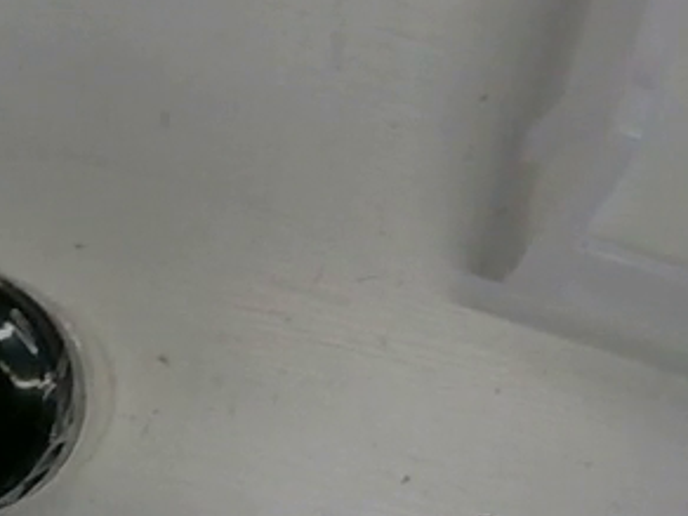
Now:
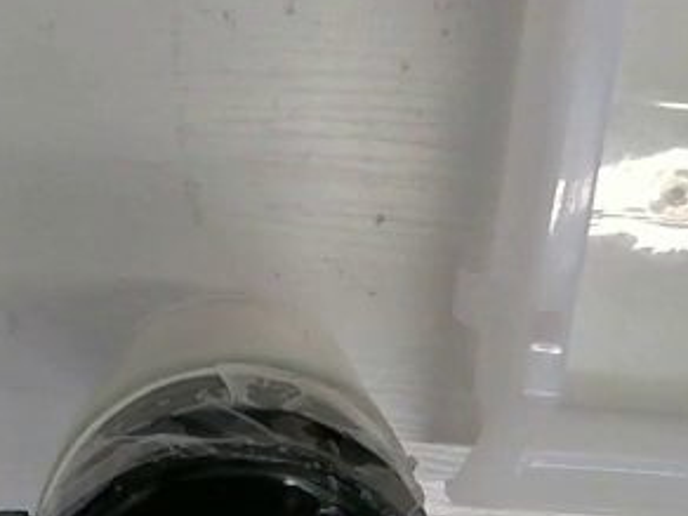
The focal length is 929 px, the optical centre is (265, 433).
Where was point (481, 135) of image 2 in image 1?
[569, 48]
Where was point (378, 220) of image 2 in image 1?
[482, 97]
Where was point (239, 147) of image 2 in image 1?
[382, 16]
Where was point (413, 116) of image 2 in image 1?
[520, 22]
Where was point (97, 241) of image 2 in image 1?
[252, 66]
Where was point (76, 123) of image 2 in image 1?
out of view
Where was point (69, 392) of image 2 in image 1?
[201, 189]
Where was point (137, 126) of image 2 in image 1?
out of view
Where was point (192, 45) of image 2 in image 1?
out of view
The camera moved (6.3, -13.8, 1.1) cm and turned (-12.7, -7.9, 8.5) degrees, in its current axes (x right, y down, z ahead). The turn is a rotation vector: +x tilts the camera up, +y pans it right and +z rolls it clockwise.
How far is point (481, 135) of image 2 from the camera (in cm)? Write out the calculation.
Same point in image 1: (569, 48)
Lens distortion: small
Without the rotation = (569, 48) rotated by (12.7, 7.9, -8.5) degrees = (683, -318)
Disparity in y = -318 - 135 = -453 px
Pixels from centre = -318 - 433 = -751 px
Depth = (focal length * move down - pixels from centre * move ahead) / disparity = (929 * (-13.8) - (-751) * 1.1) / (-453) = (-12820.2 - (-826.1)) / (-453) = -11994.1 / (-453) = 26.5 cm
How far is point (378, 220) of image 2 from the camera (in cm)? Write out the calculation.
Same point in image 1: (482, 97)
Lens distortion: small
Without the rotation = (482, 97) rotated by (12.7, 7.9, -8.5) degrees = (580, -227)
Disparity in y = -227 - 220 = -447 px
Pixels from centre = -227 - 433 = -660 px
Depth = (focal length * move down - pixels from centre * move ahead) / disparity = (929 * (-13.8) - (-660) * 1.1) / (-447) = (-12820.2 - (-726)) / (-447) = -12094.2 / (-447) = 27.1 cm
